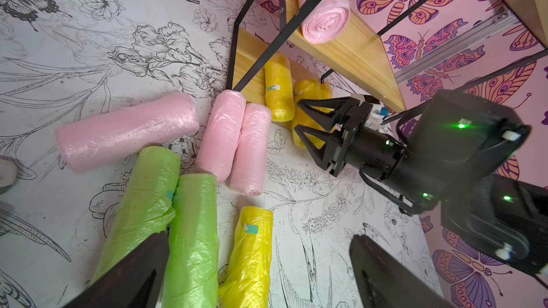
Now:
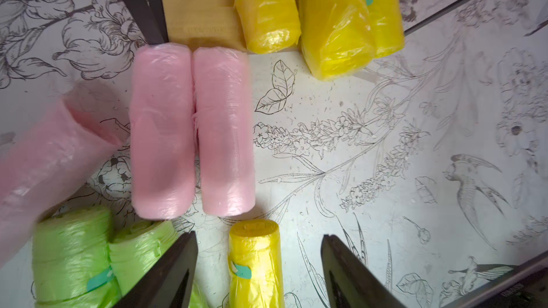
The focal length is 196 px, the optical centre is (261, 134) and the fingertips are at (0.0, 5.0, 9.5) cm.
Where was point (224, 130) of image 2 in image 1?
[256, 143]
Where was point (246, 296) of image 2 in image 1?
[251, 246]
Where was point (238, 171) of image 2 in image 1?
[259, 168]
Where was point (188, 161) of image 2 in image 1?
[232, 153]
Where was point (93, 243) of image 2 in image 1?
[173, 170]
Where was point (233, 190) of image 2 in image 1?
[255, 176]
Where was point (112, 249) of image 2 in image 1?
[182, 178]
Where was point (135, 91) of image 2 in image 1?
[222, 106]
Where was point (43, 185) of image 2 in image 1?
[165, 127]
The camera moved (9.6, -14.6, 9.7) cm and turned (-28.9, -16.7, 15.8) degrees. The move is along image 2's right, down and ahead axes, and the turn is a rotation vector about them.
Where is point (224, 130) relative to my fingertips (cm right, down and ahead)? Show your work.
In image 1: (256, 143)
Lens distortion: small
Without the rotation = (256, 143) rotated by (28.9, 16.7, -15.8) degrees = (305, 28)
Parallax in y = 28 − 130 = -102 px
Pixels from centre = 28 − 134 = -106 px
Depth = (focal length × move down − pixels from centre × move ahead) ÷ parallax = (196 × (-14.6) − (-106) × 9.7) ÷ (-102) = (-2861.6 − (-1028.2)) ÷ (-102) = -1833.4 ÷ (-102) = 18.0 cm
Right of the camera = (x − centre x) × depth ÷ focal length = (224 − 261) × 18.0 ÷ 196 = -3.4 cm
Down from the camera = (y − centre y) × depth ÷ focal length = (130 − 134) × 18.0 ÷ 196 = -0.4 cm
Offset = (right, down, depth) − fingertips = (-3.4, -0.4, 18.0) − (0.0, 5.0, 9.5) = (-3.4, -5.4, 8.5) cm
Between the fingers? no
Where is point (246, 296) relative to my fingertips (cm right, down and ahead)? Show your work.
In image 1: (251, 246)
Lens distortion: small
Without the rotation = (251, 246) rotated by (28.9, 16.7, -15.8) degrees = (322, 131)
Parallax in y = 131 − 296 = -165 px
Pixels from centre = 131 − 134 = -3 px
Depth = (focal length × move down − pixels from centre × move ahead) ÷ parallax = (196 × (-14.6) − (-3) × 9.7) ÷ (-165) = (-2861.6 − (-29.1)) ÷ (-165) = -2832.5 ÷ (-165) = 17.2 cm
Right of the camera ≈ -1.2 cm
Down from the camera ≈ 13.3 cm
Offset = (right, down, depth) − fingertips = (-1.2, 13.3, 17.2) − (0.0, 5.0, 9.5) = (-1.2, 8.3, 7.7) cm
Between the fingers? no
